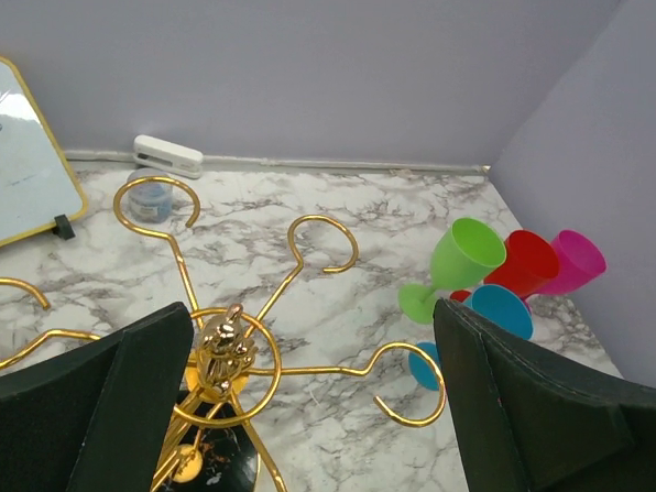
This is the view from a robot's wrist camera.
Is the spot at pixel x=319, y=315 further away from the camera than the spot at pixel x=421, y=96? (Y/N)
N.
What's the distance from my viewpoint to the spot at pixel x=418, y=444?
Roughly 542 millimetres.
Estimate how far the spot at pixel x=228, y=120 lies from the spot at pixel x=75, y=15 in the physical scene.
Roughly 242 millimetres.
